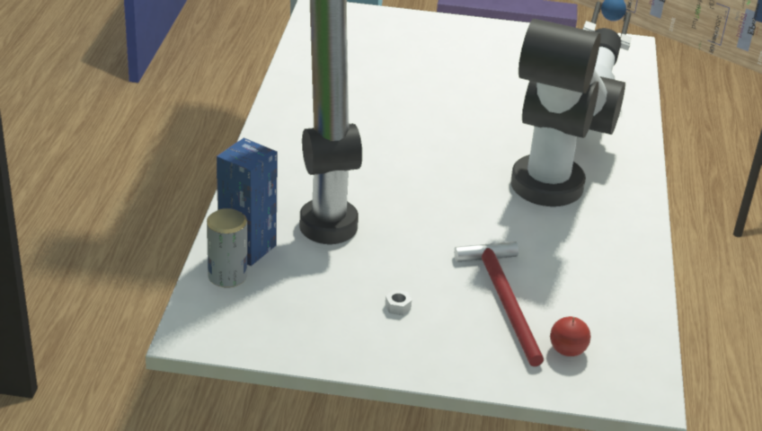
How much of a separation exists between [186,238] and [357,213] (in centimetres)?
154.9

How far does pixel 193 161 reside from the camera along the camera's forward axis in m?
4.076

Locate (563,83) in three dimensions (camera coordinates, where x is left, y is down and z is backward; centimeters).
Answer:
(-30.9, -22.3, -217.1)

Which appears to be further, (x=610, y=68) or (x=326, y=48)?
(x=610, y=68)

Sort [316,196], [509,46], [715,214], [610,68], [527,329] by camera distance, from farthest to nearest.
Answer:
[715,214], [509,46], [610,68], [316,196], [527,329]

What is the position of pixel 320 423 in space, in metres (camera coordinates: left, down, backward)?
(0.150, 0.513, -3.169)

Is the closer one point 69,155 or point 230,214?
point 230,214

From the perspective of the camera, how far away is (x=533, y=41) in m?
2.159

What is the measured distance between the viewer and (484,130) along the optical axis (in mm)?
2607

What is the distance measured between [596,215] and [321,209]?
523 mm

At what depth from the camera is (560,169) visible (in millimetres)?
2385

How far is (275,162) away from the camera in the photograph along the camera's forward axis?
7.039 feet

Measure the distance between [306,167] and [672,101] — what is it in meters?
2.634

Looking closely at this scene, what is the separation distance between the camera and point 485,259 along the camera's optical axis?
2.225m

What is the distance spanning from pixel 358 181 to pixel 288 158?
0.151 m

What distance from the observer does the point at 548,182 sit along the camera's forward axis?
7.878 feet

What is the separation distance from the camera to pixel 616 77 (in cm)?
281.8
